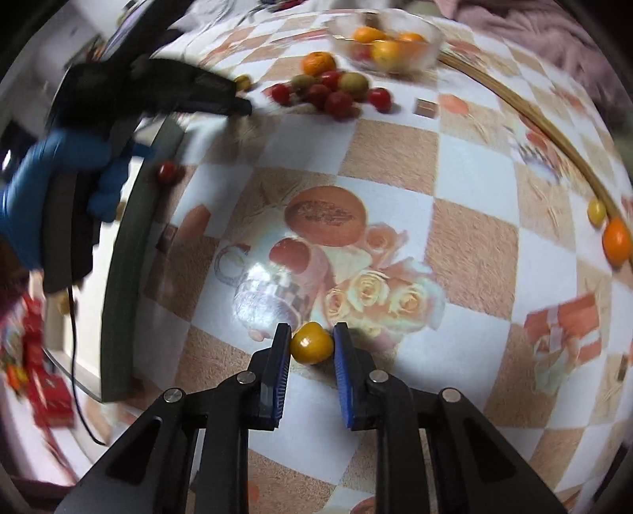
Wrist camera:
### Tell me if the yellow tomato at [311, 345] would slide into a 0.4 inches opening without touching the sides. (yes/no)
No

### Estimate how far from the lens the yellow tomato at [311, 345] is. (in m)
0.110 metres or so.

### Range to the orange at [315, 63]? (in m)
The camera is 0.167 metres from the orange at [315, 63].

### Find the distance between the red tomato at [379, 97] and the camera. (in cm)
Estimated at 15.1 centimetres.

